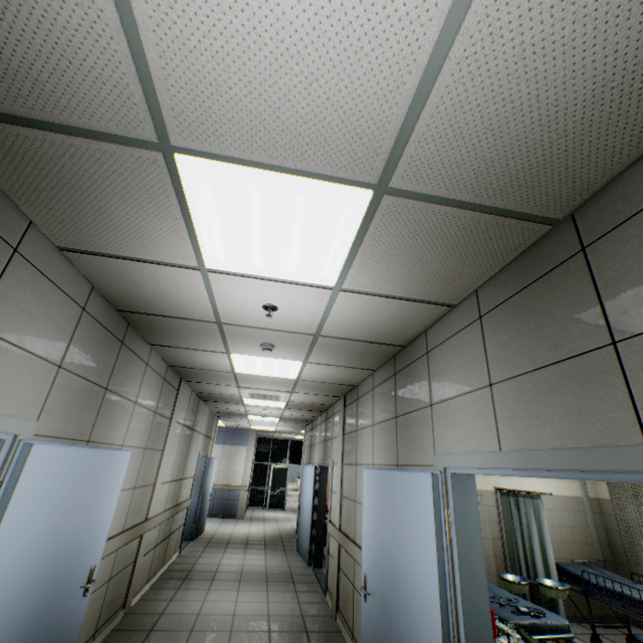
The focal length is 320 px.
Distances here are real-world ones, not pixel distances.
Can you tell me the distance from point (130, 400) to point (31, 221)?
2368 millimetres

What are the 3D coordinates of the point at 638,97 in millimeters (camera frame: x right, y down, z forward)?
(1114, -786, 1130)

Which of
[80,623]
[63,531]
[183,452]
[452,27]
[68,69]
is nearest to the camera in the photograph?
[452,27]

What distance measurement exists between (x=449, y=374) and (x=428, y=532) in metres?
1.19

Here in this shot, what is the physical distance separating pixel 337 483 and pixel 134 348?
408cm

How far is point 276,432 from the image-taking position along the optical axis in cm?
1430

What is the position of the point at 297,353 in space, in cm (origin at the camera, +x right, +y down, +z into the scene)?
(-29, 39, 396)

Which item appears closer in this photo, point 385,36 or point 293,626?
point 385,36

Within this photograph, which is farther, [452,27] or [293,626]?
[293,626]

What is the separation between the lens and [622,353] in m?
1.32

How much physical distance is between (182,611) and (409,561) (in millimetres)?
4107

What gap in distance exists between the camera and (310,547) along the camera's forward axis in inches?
285

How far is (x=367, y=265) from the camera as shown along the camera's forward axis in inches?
85.4

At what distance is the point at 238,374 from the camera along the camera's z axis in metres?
5.12

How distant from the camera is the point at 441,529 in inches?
92.4

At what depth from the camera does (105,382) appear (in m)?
3.14

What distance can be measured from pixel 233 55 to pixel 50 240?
6.25 ft

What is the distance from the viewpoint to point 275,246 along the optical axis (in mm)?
2045

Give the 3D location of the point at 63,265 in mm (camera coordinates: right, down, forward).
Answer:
(-1871, -405, 2334)

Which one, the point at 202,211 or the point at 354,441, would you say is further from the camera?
the point at 354,441

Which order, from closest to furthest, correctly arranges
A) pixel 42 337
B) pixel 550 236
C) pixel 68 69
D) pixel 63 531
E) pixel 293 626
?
pixel 68 69 → pixel 550 236 → pixel 42 337 → pixel 63 531 → pixel 293 626

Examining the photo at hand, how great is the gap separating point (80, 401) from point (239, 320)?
1.50 m

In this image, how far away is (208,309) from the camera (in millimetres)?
2984
